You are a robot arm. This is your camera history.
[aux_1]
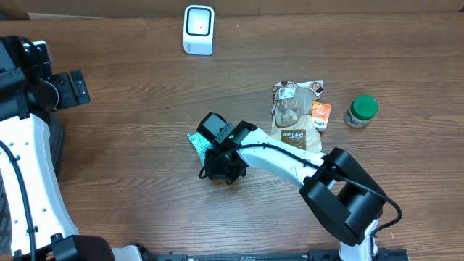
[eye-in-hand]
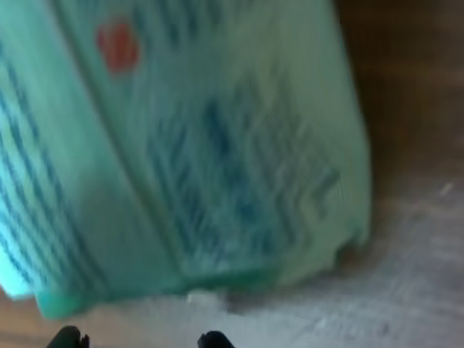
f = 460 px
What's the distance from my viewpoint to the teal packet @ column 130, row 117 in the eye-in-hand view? about 6.2 centimeters
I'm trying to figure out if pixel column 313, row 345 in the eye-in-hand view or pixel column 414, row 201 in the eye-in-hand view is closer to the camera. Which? pixel column 414, row 201 in the eye-in-hand view
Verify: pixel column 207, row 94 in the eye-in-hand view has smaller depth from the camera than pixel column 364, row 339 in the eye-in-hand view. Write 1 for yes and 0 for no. 1
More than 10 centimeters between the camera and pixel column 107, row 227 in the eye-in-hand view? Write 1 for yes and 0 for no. 0
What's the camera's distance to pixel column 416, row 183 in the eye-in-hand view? about 8.3 centimeters
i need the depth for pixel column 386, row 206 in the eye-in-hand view about 8.6 centimeters
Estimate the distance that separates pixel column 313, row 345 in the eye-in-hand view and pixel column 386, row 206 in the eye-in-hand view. about 3.9 centimeters
